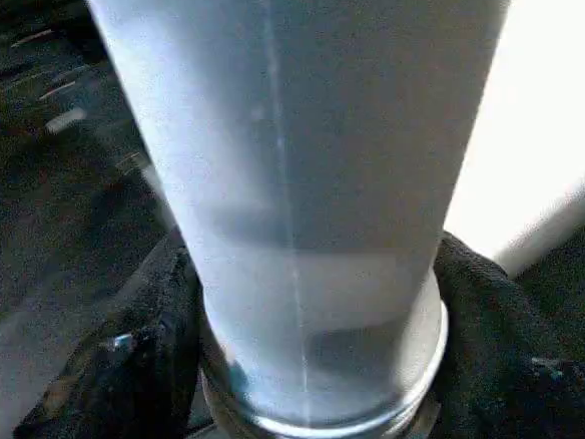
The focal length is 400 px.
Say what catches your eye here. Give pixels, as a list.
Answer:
- upright leg [304,176]

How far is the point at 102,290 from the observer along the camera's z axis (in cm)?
15.3

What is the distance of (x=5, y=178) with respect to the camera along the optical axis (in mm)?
205

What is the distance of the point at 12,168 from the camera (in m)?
0.210

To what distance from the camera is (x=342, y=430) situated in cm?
7.8
